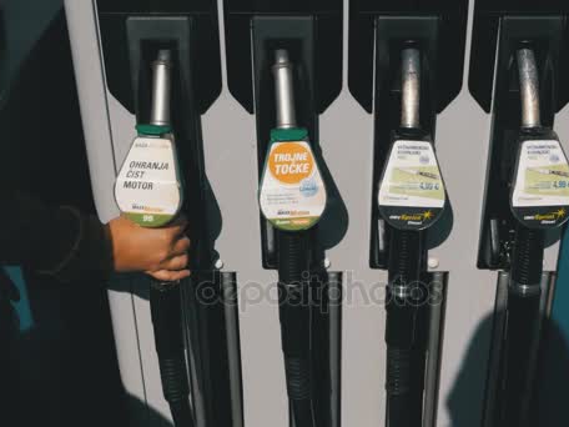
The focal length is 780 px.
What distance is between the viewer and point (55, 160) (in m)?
1.33

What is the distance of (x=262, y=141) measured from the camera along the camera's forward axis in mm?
1042

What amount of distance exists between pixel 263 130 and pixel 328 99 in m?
0.09

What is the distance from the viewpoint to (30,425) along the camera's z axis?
52.3 inches

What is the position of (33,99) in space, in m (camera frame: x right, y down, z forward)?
(-0.39, -0.18, 1.23)

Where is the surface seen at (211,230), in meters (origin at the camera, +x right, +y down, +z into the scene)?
(-0.10, 0.02, 1.11)

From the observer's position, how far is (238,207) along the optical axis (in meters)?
1.09

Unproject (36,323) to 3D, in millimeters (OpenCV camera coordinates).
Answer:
(-387, 173, 1241)

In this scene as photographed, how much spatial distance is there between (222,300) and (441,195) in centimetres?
41

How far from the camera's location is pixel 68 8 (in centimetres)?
99

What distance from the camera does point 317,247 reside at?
1115 millimetres

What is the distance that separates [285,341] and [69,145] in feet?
1.87

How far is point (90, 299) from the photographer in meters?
1.46

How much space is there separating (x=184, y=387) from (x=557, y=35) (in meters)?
0.69

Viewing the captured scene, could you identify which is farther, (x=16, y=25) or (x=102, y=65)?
(x=16, y=25)

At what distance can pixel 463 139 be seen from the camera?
104 cm

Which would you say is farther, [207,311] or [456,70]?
[207,311]

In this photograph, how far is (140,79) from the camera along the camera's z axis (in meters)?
1.01

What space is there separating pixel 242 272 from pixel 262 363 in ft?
0.57

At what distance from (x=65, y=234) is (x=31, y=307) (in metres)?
0.27

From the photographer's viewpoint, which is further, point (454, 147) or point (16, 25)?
point (16, 25)
